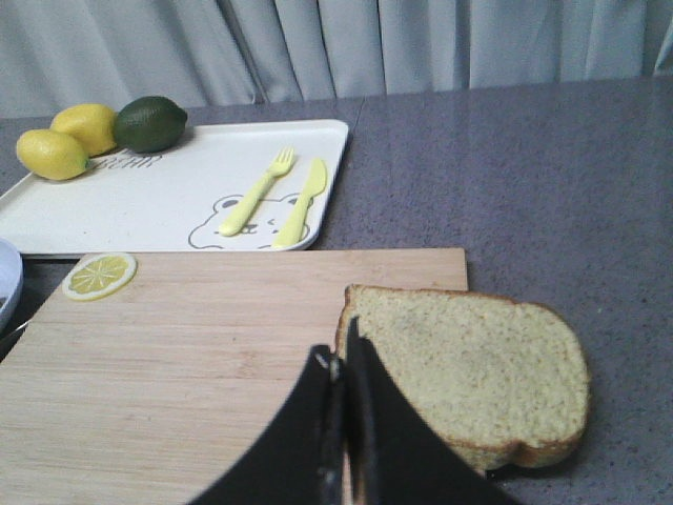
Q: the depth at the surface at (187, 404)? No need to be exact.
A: around 0.32 meters
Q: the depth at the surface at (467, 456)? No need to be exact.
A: around 0.26 meters
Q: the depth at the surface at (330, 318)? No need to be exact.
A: around 0.36 meters
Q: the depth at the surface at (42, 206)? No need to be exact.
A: around 0.57 meters
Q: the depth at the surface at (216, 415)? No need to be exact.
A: around 0.31 meters
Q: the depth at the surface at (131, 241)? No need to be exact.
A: around 0.49 meters
